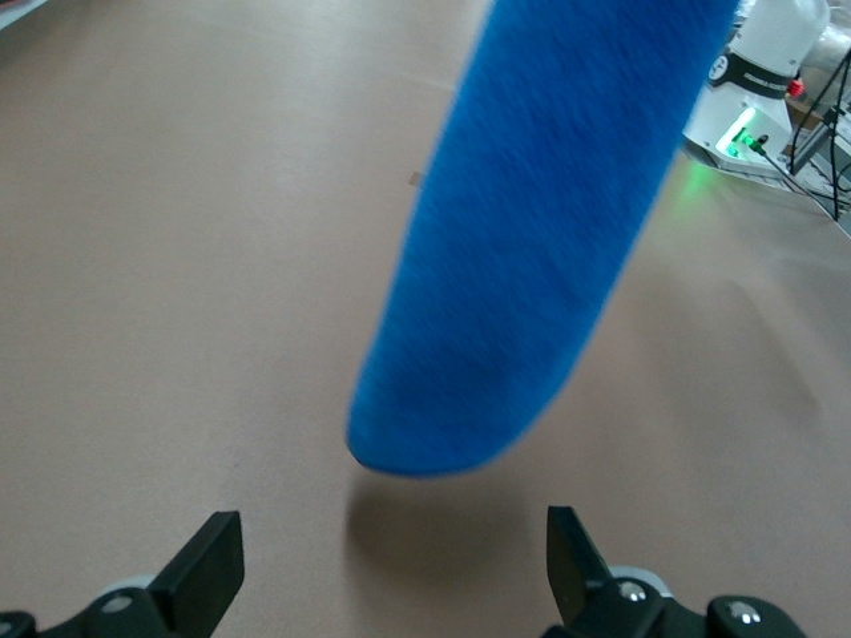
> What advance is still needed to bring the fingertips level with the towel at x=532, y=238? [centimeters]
3.7
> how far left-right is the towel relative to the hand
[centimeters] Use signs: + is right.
+4.9
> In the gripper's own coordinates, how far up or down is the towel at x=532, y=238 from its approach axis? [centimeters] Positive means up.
+9.2
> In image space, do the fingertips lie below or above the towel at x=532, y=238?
below
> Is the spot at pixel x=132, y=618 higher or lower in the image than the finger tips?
lower
